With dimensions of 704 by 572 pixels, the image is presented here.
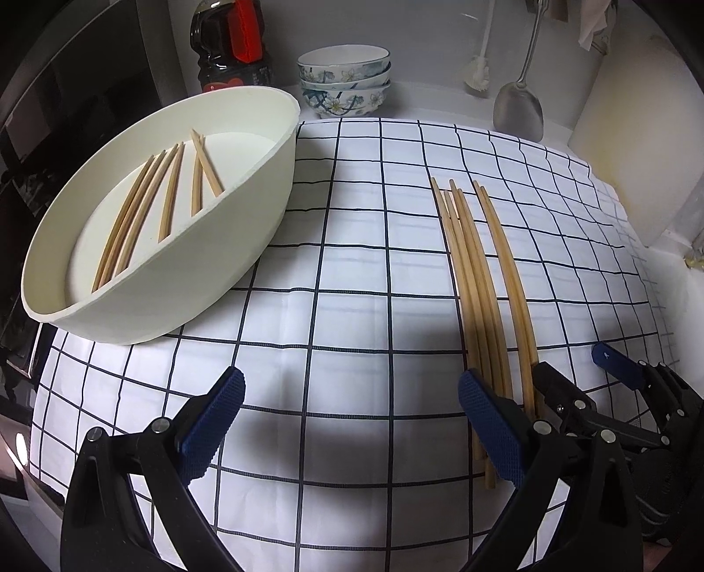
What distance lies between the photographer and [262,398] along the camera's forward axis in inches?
5.44

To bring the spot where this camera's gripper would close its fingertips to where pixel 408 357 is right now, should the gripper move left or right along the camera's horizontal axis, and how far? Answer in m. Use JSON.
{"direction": "right", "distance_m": 0.034}

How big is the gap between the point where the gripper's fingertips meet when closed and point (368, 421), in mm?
35

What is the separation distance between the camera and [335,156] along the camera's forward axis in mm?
253

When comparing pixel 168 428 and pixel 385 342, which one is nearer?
pixel 168 428

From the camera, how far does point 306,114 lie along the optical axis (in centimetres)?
32.5

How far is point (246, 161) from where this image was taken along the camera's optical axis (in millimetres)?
217

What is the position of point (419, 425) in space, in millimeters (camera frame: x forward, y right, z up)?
(133, 37, -72)

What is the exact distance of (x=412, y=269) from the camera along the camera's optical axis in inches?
7.32

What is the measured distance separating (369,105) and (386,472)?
358 millimetres

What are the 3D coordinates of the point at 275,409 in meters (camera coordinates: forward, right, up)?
(0.135, -0.042, -0.063)

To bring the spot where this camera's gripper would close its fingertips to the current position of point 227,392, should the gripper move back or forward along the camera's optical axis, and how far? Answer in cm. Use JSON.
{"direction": "back", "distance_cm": 4.0}

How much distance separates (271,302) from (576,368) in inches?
8.99

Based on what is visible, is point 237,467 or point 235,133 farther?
point 235,133

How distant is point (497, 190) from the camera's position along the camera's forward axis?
0.784 feet

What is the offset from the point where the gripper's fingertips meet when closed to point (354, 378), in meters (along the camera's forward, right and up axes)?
(0.016, 0.002, -0.012)

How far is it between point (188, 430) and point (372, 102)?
35.0 centimetres

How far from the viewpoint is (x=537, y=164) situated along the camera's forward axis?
262mm

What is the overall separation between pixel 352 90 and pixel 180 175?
209 mm

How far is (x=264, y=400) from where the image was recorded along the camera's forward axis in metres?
0.14

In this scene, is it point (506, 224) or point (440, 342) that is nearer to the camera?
point (440, 342)

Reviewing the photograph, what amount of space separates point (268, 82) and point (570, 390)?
422 millimetres

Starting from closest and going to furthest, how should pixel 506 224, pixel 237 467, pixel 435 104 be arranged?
pixel 237 467 → pixel 506 224 → pixel 435 104

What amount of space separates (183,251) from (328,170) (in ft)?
0.59

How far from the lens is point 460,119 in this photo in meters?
0.34

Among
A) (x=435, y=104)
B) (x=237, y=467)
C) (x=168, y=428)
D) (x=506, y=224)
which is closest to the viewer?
(x=168, y=428)

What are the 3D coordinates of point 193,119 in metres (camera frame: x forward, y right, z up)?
(0.233, -0.191, 0.210)
